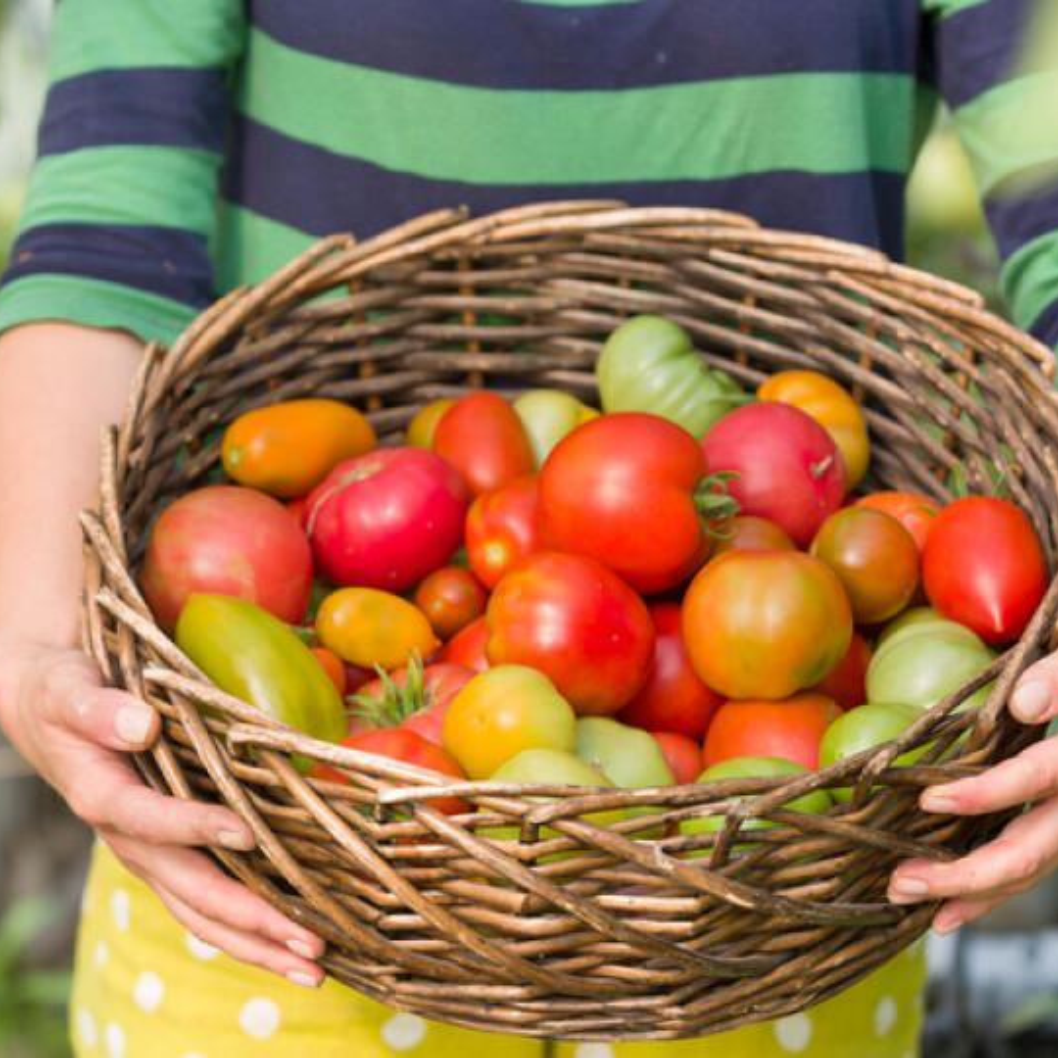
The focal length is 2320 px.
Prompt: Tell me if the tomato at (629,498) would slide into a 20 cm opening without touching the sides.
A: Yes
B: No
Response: A

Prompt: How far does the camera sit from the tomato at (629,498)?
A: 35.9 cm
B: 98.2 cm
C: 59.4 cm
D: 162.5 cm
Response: B

